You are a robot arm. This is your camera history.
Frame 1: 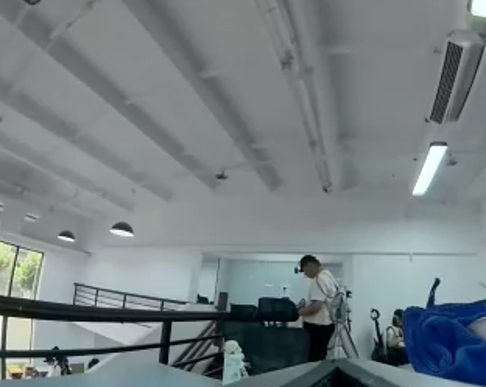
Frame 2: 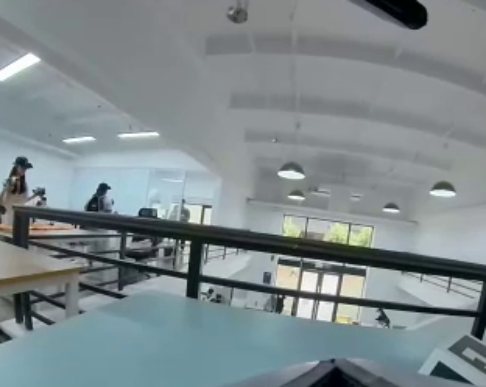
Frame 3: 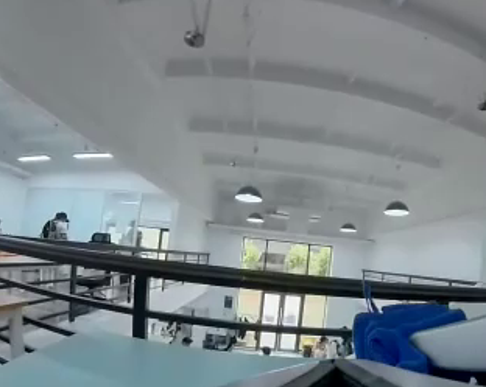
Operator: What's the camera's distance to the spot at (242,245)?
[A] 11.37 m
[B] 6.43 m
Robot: [B] 6.43 m
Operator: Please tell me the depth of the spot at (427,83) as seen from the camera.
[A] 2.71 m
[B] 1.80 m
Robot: [A] 2.71 m
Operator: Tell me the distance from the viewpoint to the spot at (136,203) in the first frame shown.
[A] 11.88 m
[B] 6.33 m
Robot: [B] 6.33 m
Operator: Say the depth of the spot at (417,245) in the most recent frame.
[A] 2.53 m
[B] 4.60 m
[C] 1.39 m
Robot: [B] 4.60 m
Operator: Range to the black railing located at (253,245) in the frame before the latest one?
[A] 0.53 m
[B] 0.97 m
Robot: [B] 0.97 m
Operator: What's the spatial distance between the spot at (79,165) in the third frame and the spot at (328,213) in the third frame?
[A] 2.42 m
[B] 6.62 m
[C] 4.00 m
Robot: [B] 6.62 m
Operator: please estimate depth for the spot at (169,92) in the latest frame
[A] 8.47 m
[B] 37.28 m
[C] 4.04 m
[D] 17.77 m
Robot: [C] 4.04 m
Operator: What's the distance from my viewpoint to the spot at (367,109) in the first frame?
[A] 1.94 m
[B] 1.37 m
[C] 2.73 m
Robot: [C] 2.73 m
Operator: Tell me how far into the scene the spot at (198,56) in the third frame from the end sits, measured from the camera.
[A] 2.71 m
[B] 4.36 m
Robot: [A] 2.71 m
